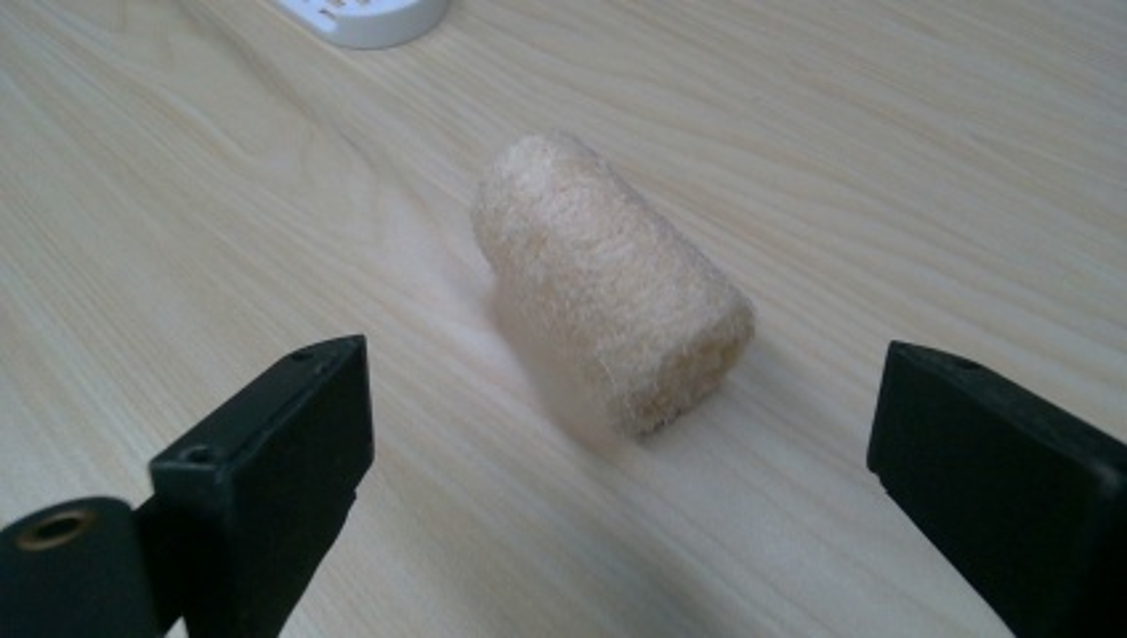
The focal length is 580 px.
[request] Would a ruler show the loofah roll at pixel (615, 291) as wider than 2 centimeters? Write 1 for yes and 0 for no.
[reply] 1
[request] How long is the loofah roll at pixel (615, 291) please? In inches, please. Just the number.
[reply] 3.6
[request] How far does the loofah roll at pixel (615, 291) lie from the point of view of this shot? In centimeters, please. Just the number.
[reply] 14.2
